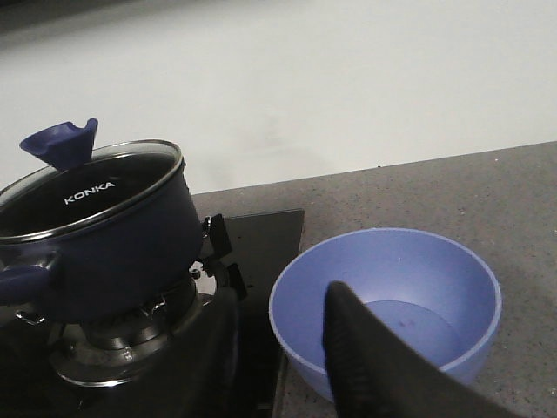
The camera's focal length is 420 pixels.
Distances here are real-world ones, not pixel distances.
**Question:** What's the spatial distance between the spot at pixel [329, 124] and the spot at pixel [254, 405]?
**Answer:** 39.9 centimetres

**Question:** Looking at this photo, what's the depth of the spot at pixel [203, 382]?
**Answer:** 7.1 centimetres

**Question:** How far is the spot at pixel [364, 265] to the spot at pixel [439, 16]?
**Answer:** 35.1 centimetres

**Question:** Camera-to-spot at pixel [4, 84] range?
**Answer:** 60.7 centimetres

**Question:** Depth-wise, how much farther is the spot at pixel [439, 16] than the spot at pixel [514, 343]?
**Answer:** 22.1 centimetres

